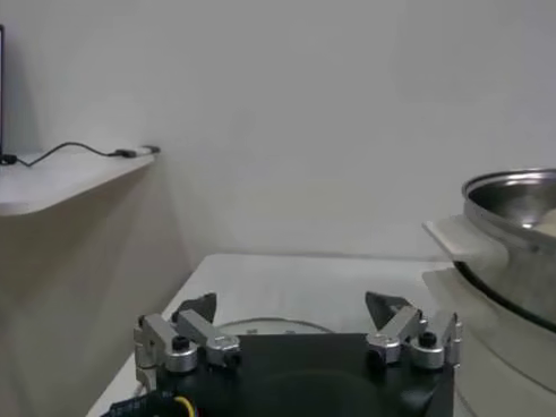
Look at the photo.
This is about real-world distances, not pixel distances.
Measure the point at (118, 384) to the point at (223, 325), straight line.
Taking depth into account, the point at (118, 384) and the point at (223, 325) are 6 inches apart.

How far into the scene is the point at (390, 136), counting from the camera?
The camera sees the point at (390, 136) at a depth of 26 inches.

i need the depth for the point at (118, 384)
Relative to the camera, the point at (118, 384) sits at a depth of 17 inches.

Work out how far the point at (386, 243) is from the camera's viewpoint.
Seen from the camera, the point at (386, 243) lies at a depth of 29 inches.

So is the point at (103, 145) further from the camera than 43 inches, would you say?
nope

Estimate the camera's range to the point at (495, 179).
Relative to the camera, the point at (495, 179) sits at a depth of 17 inches.

